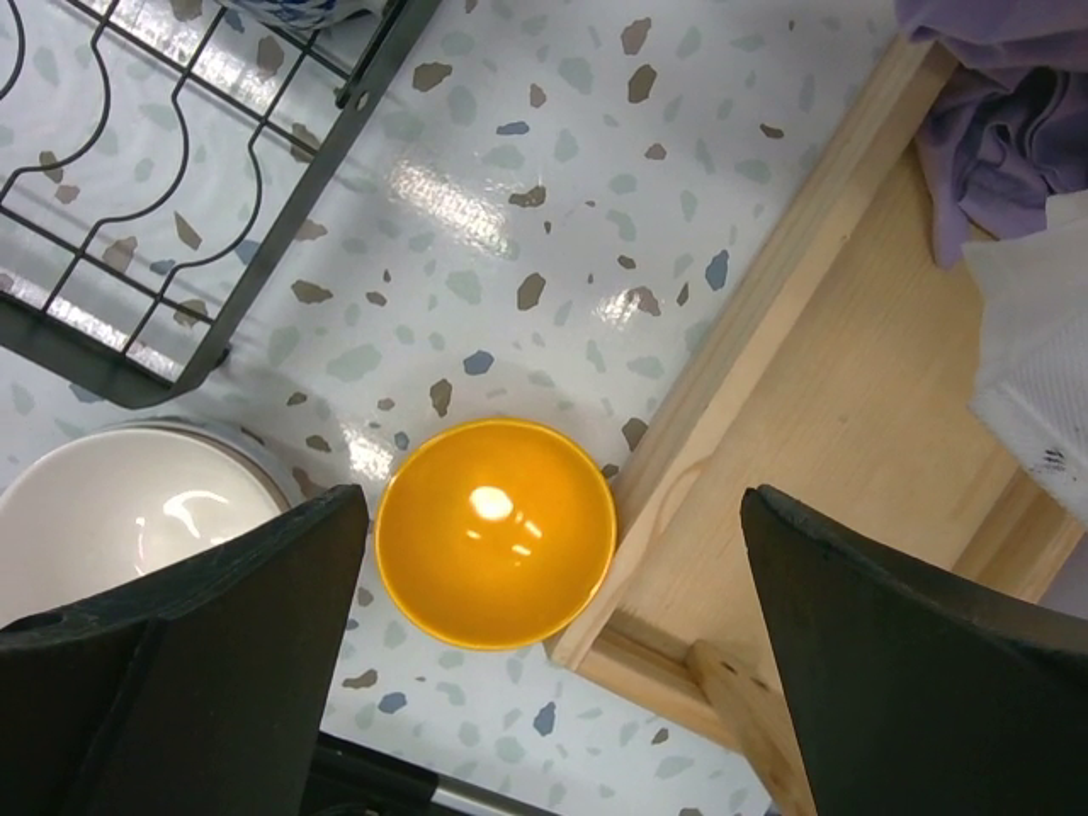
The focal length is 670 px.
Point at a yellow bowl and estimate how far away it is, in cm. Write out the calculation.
Pixel: (497, 517)
Endpoints: (442, 639), (548, 428)
Span in pixels = sqrt((548 - 442)^2 + (639 - 428)^2) = 236 px
Actual span ≈ 11.0 cm
Distance = focal length * actual span / span in pixels = 670 * 11.0 / 236 = 31.2 cm
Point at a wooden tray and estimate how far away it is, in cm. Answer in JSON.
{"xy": [825, 390], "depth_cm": 37.9}
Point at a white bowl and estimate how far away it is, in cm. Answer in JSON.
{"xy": [123, 502], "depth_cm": 28.9}
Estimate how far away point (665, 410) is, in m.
0.359
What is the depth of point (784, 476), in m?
0.384
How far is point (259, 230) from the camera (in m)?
0.320
